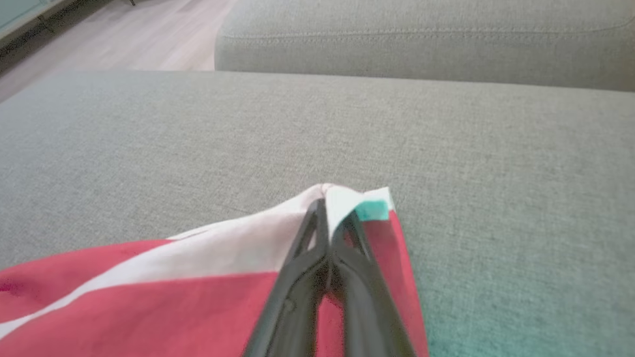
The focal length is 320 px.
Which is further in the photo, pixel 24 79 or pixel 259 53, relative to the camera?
pixel 24 79

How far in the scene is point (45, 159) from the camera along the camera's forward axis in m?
0.26

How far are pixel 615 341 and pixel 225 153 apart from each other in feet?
0.68

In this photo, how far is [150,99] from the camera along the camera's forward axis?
0.986 feet

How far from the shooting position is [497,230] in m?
0.13

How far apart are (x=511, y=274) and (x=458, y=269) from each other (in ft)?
0.06

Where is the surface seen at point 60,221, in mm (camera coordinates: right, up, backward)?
(-161, -27, -202)

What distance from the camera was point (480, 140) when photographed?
17.6 cm

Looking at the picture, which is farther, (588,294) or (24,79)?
(24,79)

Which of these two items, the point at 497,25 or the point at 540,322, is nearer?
the point at 540,322

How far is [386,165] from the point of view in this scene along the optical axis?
17.5 cm

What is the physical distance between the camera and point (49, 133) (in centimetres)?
29.6

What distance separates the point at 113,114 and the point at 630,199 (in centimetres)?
36.6

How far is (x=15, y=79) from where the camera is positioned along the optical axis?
1.53 m

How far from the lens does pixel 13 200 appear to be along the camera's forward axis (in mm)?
232

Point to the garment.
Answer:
[137, 314]

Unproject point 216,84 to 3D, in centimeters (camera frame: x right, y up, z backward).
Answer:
(-9.2, 8.6, -29.7)

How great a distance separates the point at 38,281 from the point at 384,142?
7.27 inches
